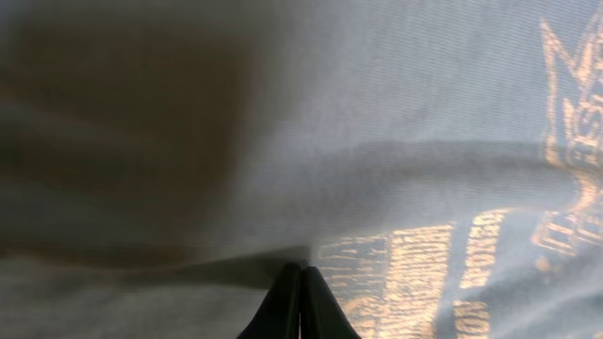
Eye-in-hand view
Estimate depth: the point at (539, 285). Use centimetres. Just the number.
12.8
What's the range from the camera to the point at (187, 201) in centimetres? Just the number.
8.6
How much distance separates the camera from the point at (431, 90) in centimetres? Just the number.
9.2
Depth to the point at (187, 186), please. Use centimetres. Just the number.
8.4
From the camera's point of view, is the point at (226, 236) more than 4 cm away? Answer yes or no.
Yes
How far is the point at (431, 90) located from the point at (386, 55) in centimetres? Just the number.
1.8
What's the camera's distance to the point at (584, 93) in centimetres? Just the number.
10.4
